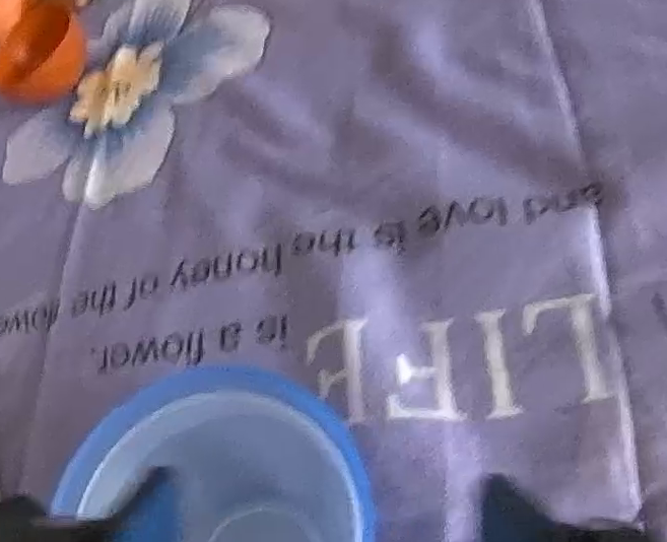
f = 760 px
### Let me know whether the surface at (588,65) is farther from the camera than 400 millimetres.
No.

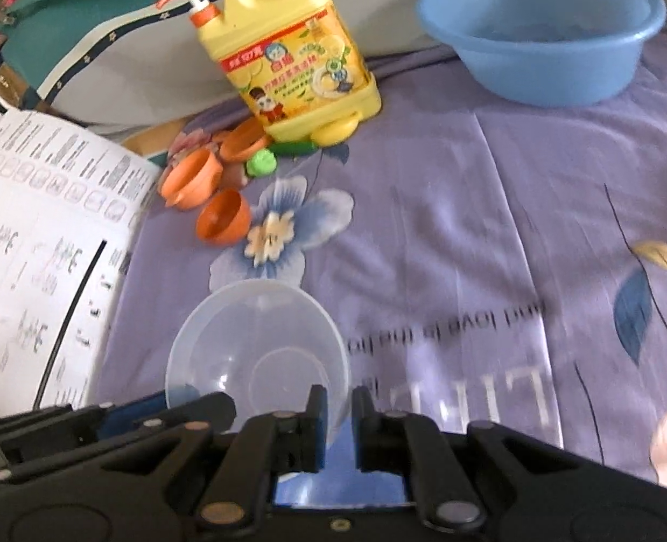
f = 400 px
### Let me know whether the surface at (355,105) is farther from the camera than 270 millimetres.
Yes.

